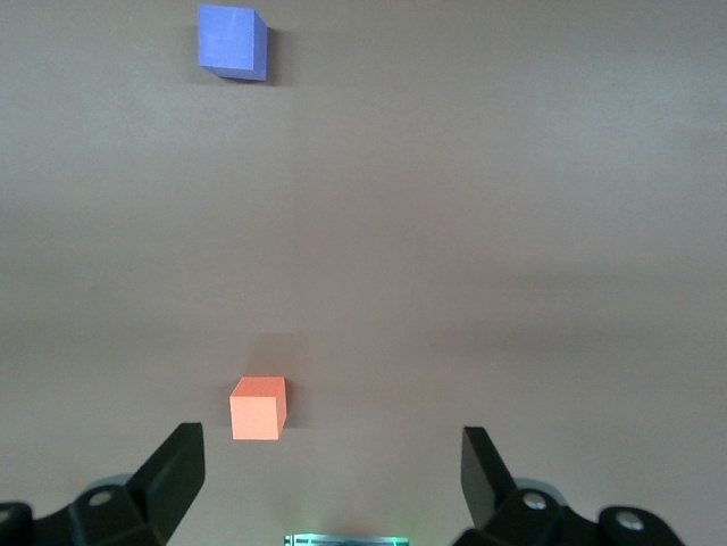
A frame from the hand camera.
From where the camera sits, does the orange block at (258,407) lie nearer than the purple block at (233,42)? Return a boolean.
false

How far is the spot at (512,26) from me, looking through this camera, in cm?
52 cm

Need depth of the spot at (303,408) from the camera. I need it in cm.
63 cm

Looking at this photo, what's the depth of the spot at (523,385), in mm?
622 mm

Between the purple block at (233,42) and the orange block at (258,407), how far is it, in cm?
43 cm

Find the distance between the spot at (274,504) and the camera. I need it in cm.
67 cm

